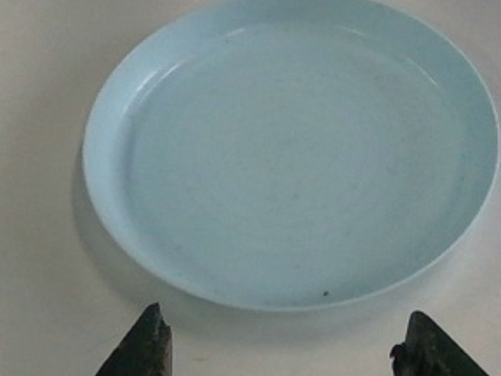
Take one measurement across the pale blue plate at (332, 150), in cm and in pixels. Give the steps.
Real size ≈ 18.5 cm
Edges: (84, 150), (496, 150)
Apparent size = 496 - 84 = 412 px
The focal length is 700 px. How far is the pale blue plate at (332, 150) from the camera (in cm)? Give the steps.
Depth = focal length × real size / apparent size = 700 × 18.5 / 412 = 31.4 cm
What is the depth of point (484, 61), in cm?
35.8
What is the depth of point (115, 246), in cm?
31.3
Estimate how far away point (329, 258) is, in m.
0.29
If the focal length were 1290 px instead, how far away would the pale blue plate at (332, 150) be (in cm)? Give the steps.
Depth = focal length × real size / apparent size = 1290 × 18.5 / 412 = 57.9 cm
